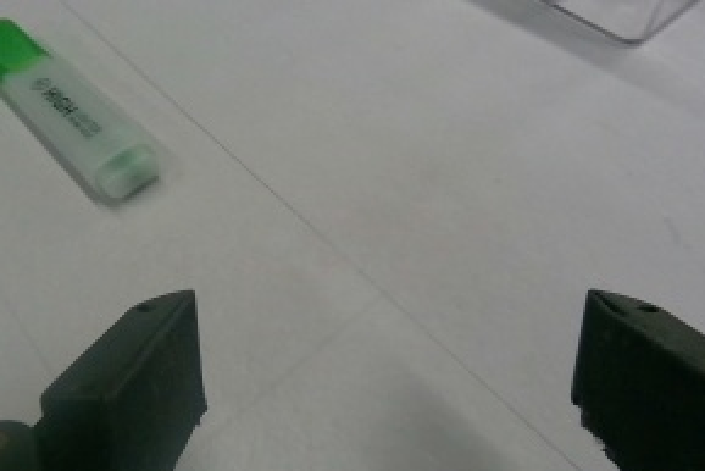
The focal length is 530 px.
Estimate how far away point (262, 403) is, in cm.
15.4
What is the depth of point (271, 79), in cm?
22.1
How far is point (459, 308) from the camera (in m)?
0.166
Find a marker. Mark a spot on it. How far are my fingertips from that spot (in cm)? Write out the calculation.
Where the fingertips would meet: pixel (382, 323), depth ≈ 11.2 cm
Marker: pixel (96, 140), depth ≈ 18.8 cm
Forward = object depth − fingertip depth = 18.8 − 11.2 = 7.6 cm
Right of the fingertips ≈ -9.6 cm
Down from the fingertips ≈ -6.1 cm
Distance = √(forward² + right² + down²) = √(7.6² + (-9.6)² + (-6.1)²) = 13.7 cm
